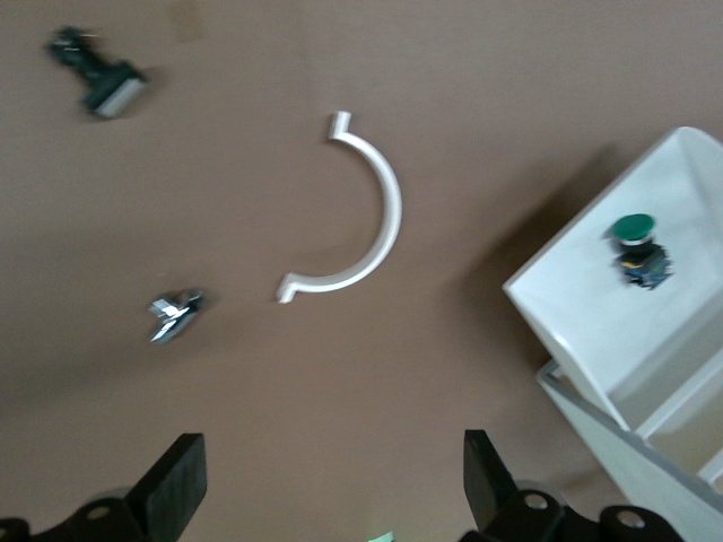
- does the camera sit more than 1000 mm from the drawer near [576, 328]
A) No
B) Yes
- A
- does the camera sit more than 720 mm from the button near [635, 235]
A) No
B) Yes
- A
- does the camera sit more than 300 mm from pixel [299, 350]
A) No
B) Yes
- B
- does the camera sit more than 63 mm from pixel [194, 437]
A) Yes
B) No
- A
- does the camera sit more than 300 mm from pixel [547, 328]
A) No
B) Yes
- B
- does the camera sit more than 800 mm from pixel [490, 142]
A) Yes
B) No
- B
